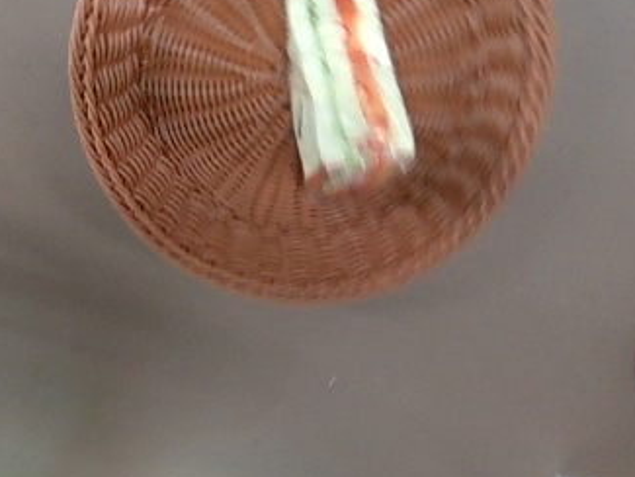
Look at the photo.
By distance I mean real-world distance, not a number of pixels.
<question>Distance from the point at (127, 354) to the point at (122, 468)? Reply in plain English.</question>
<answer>The 3D distance between the point at (122, 468) and the point at (127, 354) comes to 11.8 centimetres.</answer>
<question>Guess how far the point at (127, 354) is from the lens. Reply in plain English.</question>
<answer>The distance from the camera to the point at (127, 354) is 60.4 centimetres.</answer>
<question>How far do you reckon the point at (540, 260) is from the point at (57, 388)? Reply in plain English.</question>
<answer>The distance from the point at (540, 260) to the point at (57, 388) is 39.7 centimetres.</answer>
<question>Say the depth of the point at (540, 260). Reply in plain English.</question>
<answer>Seen from the camera, the point at (540, 260) lies at a depth of 57.4 centimetres.</answer>
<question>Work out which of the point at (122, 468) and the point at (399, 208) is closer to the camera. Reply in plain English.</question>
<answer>Checking the point at (122, 468) against the point at (399, 208), the one with less depth is the point at (399, 208).</answer>
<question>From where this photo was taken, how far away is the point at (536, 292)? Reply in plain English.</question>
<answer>Looking through the camera, the point at (536, 292) is about 58.3 centimetres away.</answer>
